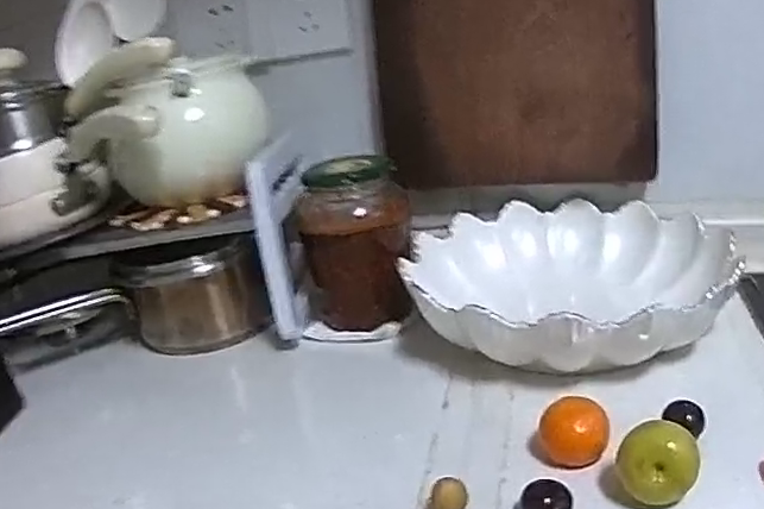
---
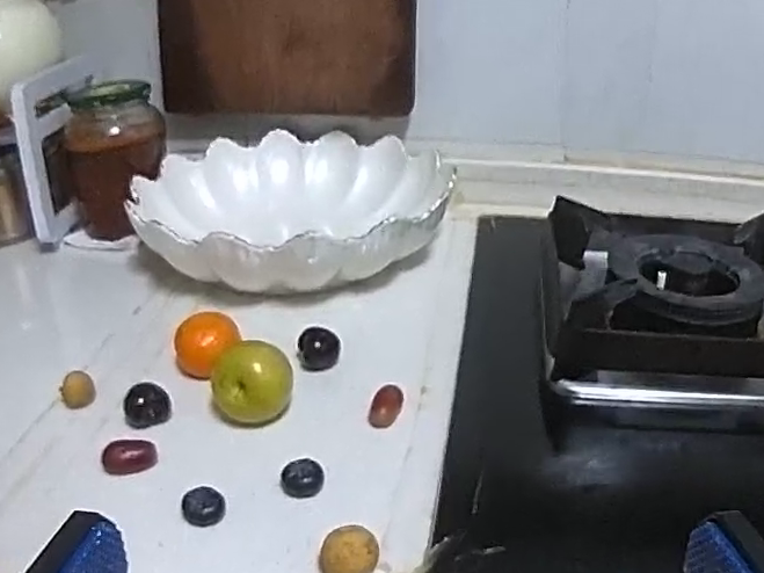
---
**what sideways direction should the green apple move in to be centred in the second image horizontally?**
right

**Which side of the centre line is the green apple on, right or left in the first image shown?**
right

